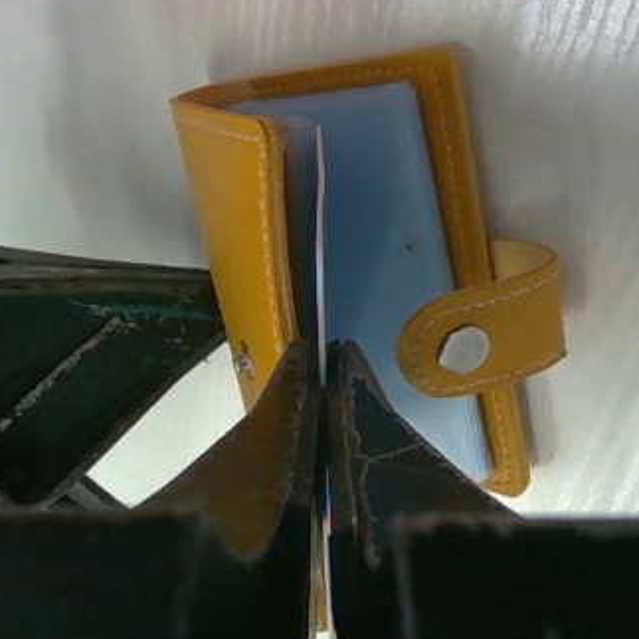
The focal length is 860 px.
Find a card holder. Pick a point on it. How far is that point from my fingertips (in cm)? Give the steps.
Where the fingertips would meet: pixel (322, 357), depth: about 15.0 cm
Card holder: pixel (327, 149), depth: about 16.4 cm
Forward = object depth - fingertip depth = 16.4 - 15.0 = 1.4 cm
Right of the fingertips: about 0.1 cm
Down from the fingertips: about -3.8 cm
Straight-line distance = sqrt(forward^2 + right^2 + down^2) = sqrt(1.4^2 + 0.1^2 + (-3.8)^2) = 4.1 cm
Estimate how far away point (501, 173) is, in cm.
17.6
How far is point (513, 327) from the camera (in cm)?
16.0
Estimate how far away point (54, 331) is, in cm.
21.2
